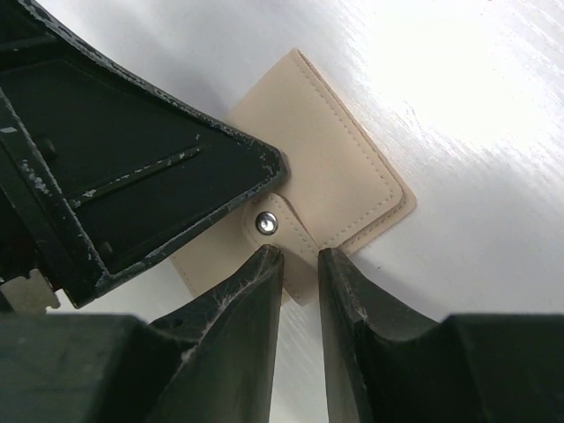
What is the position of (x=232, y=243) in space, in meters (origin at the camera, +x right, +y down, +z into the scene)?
(-0.022, 0.014, 0.172)

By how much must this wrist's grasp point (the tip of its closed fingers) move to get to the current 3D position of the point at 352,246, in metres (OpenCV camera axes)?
(0.022, -0.003, 0.006)

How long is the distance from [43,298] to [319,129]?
0.356ft

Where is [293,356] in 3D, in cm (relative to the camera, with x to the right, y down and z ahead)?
(0.6, 6.6, 17.3)

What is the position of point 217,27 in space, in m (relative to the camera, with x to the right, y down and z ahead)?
(-0.030, -0.086, 0.178)

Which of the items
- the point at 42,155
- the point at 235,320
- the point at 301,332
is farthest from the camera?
the point at 301,332

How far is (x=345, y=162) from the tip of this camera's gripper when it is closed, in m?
0.041

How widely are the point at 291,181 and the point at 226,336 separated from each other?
0.102m

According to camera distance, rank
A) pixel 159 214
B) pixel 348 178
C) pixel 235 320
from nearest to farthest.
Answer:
pixel 235 320 < pixel 159 214 < pixel 348 178

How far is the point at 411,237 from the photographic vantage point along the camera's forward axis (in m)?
0.147

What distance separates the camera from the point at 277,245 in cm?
16.2

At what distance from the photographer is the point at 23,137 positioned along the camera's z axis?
3.64 inches

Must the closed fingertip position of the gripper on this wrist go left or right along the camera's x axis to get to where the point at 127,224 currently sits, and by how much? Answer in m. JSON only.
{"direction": "left", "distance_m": 0.052}

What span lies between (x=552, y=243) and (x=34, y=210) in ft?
0.513

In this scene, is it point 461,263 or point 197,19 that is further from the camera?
point 197,19

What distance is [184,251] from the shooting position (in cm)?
18.4

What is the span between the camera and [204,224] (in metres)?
0.129

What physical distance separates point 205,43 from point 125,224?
10.7cm

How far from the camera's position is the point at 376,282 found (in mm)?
154

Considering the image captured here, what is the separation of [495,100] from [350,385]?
0.113m

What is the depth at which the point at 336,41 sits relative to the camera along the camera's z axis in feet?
0.505

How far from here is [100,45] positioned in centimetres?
21.0

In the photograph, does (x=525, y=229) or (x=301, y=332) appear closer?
(x=525, y=229)

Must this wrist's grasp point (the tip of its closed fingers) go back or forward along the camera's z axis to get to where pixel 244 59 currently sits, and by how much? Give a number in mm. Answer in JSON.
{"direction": "forward", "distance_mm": 23}

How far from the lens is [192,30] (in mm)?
184

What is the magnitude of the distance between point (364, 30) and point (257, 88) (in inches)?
1.95

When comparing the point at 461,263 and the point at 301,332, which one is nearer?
the point at 461,263
